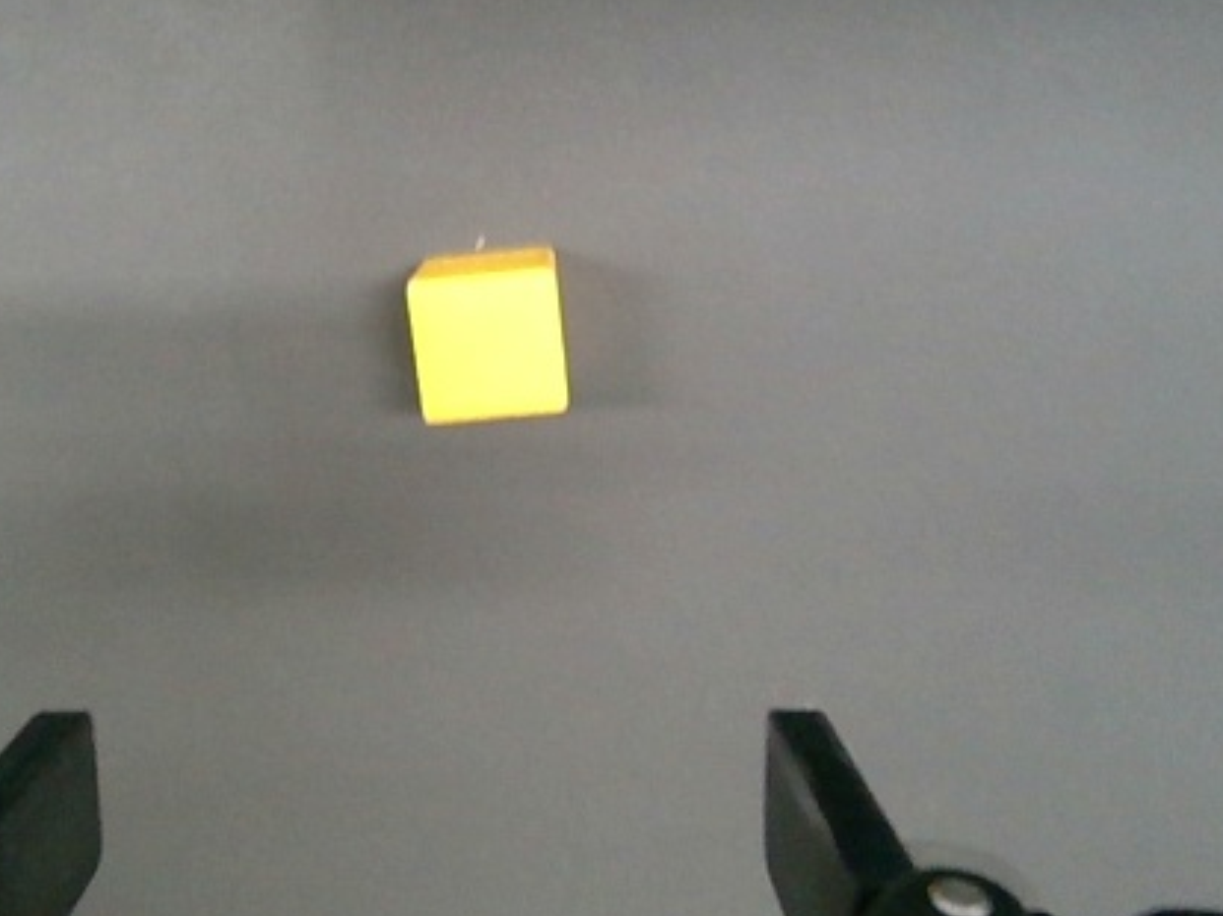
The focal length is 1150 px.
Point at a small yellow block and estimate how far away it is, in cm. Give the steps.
Position in the image: (485, 311)
Edges: (415, 343), (559, 329)
Apparent size = √((559 − 415)² + (343 − 329)²) = 145 px
Physical size ≈ 4.9 cm
Depth = focal length × physical size ÷ apparent size = 1150 × 4.9 ÷ 145 = 38.9 cm
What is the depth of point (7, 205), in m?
0.435
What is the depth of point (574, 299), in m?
0.433
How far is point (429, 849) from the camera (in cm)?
49.2
